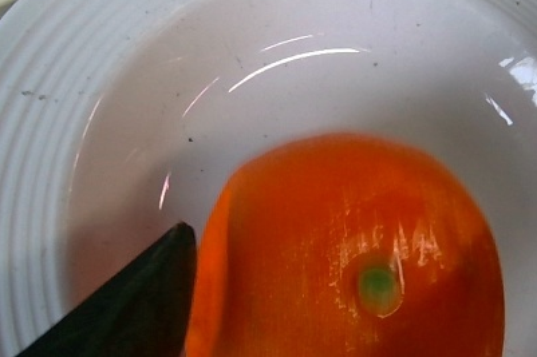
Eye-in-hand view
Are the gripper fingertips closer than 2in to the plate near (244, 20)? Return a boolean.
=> False
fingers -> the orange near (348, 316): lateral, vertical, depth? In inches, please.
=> left 0.2 / down 0.4 / back 0.4
